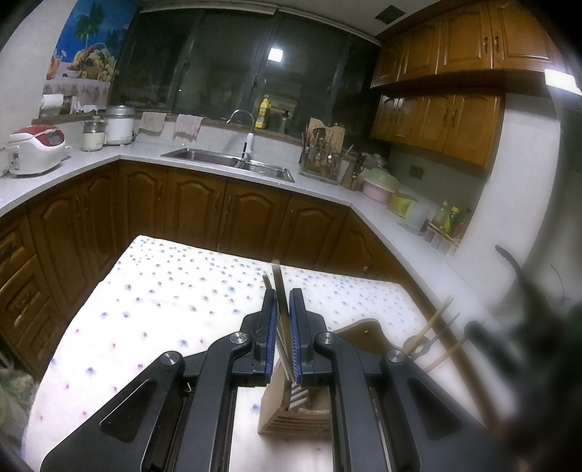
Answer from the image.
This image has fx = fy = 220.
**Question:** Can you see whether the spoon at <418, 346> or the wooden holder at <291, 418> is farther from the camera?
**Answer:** The spoon.

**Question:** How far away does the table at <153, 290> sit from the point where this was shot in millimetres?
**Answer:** 368 millimetres.

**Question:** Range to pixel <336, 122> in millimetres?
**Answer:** 1665 millimetres.

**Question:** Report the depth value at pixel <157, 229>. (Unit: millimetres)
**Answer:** 1246 millimetres.

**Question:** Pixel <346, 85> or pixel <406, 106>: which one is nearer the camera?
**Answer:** Pixel <406, 106>.

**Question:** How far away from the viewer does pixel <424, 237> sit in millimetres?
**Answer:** 1009 millimetres.

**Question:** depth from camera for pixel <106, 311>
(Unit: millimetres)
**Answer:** 283 millimetres.

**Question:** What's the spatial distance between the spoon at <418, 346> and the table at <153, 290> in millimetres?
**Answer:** 432 millimetres.

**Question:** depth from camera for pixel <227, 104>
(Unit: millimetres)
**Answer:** 1555 millimetres.

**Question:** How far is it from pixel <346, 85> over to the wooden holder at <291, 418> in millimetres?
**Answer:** 2099 millimetres.

